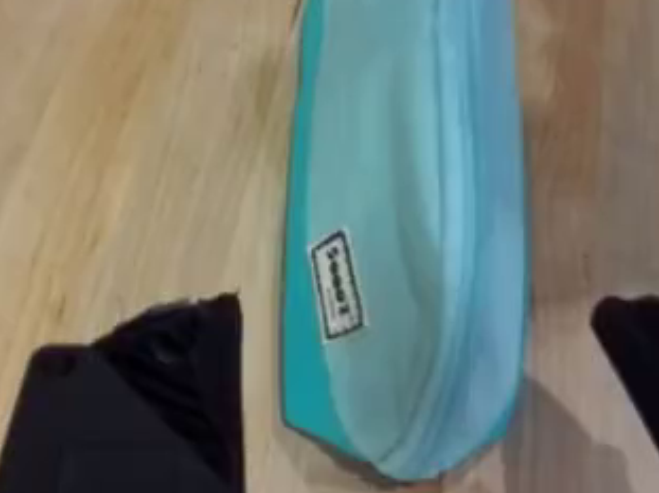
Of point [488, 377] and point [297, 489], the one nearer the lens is point [488, 377].
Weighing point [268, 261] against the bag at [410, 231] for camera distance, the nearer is the bag at [410, 231].
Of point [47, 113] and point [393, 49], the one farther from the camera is point [47, 113].
